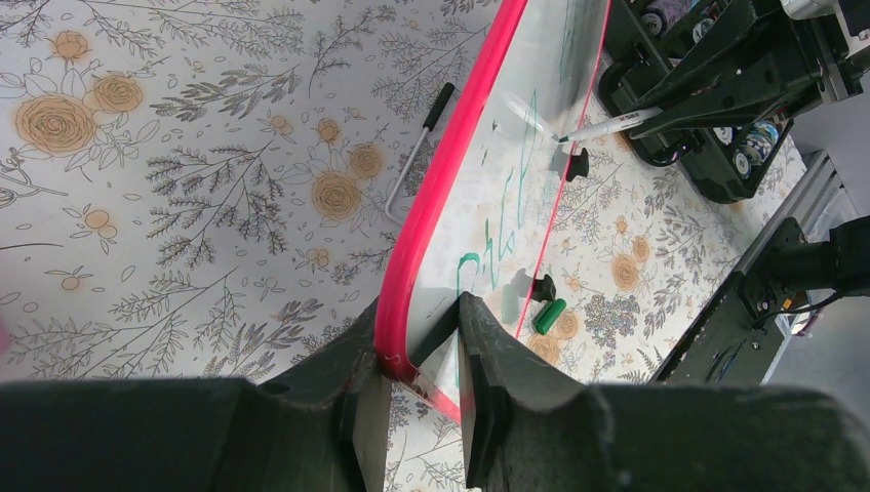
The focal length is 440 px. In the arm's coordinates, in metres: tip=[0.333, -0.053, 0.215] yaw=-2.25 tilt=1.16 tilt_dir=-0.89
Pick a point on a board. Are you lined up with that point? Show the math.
Board: at (472, 238)
Where the gripper would land if it went straight down: (430, 306)
Offset right in the image ≈ 0.006 m
Offset up in the image ≈ 0.020 m
Image right, in the arm's axes = (cos(yaw), sin(yaw)) = (cos(-2.25), sin(-2.25)) = (-0.628, -0.778)
Image up, in the arm's axes = (-sin(yaw), cos(yaw)) = (0.778, -0.628)
Move = offset right · image right + offset up · image up = 0.006 · (-0.628, -0.778) + 0.020 · (0.778, -0.628) = (0.012, -0.017) m
Target = tip + move = (0.333, -0.053) + (0.012, -0.017) = (0.345, -0.070) m
Distance to move = √(0.012² + (-0.017)²) = 0.021 m
Lined up (within 0.02 m)? 0.021 ≥ 0.02, so no
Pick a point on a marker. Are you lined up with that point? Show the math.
Marker: at (626, 122)
Where the gripper would land if it went straight down: (430, 306)
Offset right in the image ≈ 0.179 m
Offset up in the image ≈ 0.144 m
Image right, in the arm's axes = (cos(yaw), sin(yaw)) = (cos(-2.25), sin(-2.25)) = (-0.628, -0.778)
Image up, in the arm's axes = (-sin(yaw), cos(yaw)) = (0.778, -0.628)
Move = offset right · image right + offset up · image up = 0.179 · (-0.628, -0.778) + 0.144 · (0.778, -0.628) = (0.000, -0.230) m
Target = tip + move = (0.333, -0.053) + (0.000, -0.230) = (0.333, -0.283) m
Distance to move = √(0.000² + (-0.230)²) = 0.230 m
Lined up (within 0.02 m)? 0.230 ≥ 0.02, so no
